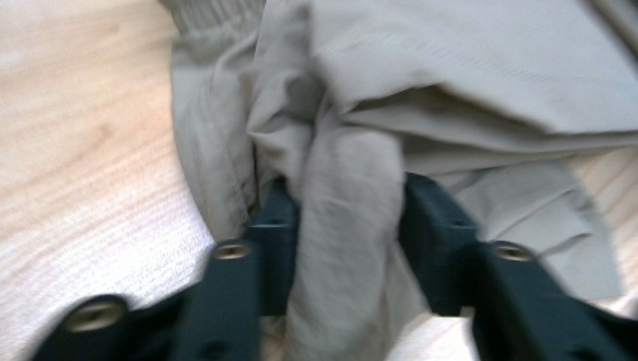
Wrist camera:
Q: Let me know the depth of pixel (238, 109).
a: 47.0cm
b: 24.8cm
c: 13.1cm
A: c
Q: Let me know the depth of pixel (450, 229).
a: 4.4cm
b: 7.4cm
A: b
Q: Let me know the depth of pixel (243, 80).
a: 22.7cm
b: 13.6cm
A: b
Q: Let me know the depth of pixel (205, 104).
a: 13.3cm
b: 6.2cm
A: a
